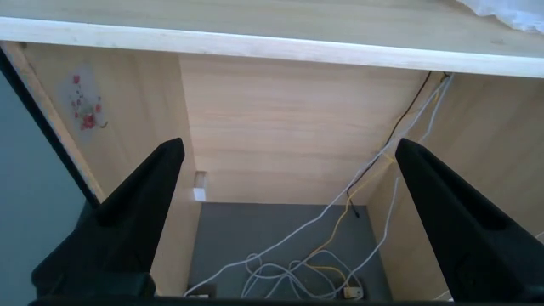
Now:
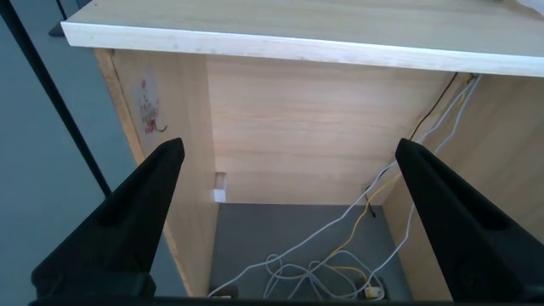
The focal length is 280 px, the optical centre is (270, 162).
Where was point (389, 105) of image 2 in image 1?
[366, 104]
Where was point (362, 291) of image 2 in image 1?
[341, 291]
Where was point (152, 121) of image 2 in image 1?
[90, 116]
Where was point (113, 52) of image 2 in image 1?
[24, 45]
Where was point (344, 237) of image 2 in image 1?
[326, 237]
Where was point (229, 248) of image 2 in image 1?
[209, 247]
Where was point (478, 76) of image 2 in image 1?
[451, 75]
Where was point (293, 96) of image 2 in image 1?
[268, 94]
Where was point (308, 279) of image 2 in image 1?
[287, 278]
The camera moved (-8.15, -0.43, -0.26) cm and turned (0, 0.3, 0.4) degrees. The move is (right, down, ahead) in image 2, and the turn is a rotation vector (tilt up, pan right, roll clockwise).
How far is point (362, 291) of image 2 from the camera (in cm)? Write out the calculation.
In image 1: (341, 291)
Lens distortion: small
Corrected for the turn = (341, 291) rotated by (0, -0.3, -0.4) degrees = (340, 290)
Disparity in x = 340 - 362 = -22 px
Pixels from centre = 340 - 270 = 70 px
Depth = (focal length * move right - pixels from centre * move ahead) / disparity = (280 * (-8.15) - 70 * (-0.26)) / (-22) = (-2282 - (-18.2)) / (-22) = -2263.8 / (-22) = 102.9 cm
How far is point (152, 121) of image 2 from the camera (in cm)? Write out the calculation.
In image 1: (90, 116)
Lens distortion: small
Corrected for the turn = (90, 116) rotated by (0, -0.3, -0.4) degrees = (88, 117)
Disparity in x = 88 - 152 = -64 px
Pixels from centre = 88 - 270 = -182 px
Depth = (focal length * move right - pixels from centre * move ahead) / disparity = (280 * (-8.15) - (-182) * (-0.26)) / (-64) = (-2282 - 47.32) / (-64) = -2329.32 / (-64) = 36.4 cm
